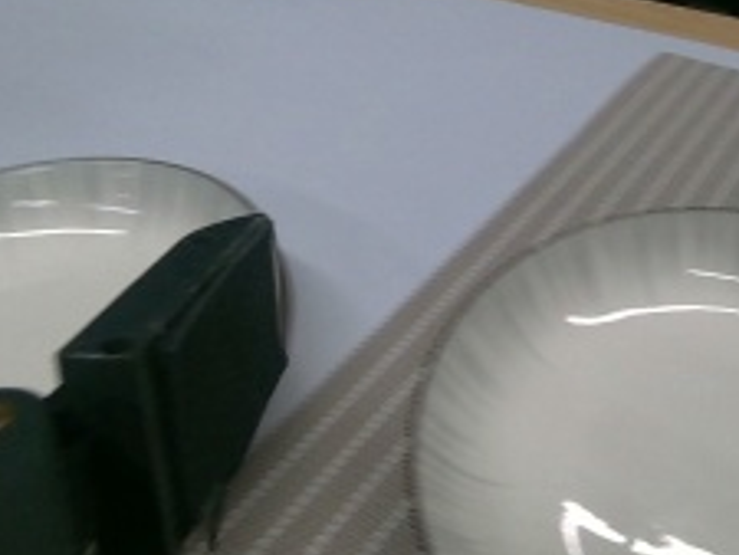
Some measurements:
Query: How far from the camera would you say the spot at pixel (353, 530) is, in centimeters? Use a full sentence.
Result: The z-distance from the camera to the spot at pixel (353, 530) is 20.1 centimeters.
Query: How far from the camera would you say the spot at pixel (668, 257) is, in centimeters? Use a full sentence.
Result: The z-distance from the camera to the spot at pixel (668, 257) is 23.5 centimeters.
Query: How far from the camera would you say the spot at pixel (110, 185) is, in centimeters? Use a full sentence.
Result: The z-distance from the camera to the spot at pixel (110, 185) is 27.9 centimeters.
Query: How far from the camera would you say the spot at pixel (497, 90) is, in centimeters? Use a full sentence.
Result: The z-distance from the camera to the spot at pixel (497, 90) is 37.0 centimeters.
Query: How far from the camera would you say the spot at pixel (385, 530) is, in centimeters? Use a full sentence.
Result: The z-distance from the camera to the spot at pixel (385, 530) is 19.9 centimeters.
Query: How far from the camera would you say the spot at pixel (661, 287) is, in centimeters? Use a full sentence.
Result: The z-distance from the camera to the spot at pixel (661, 287) is 23.4 centimeters.
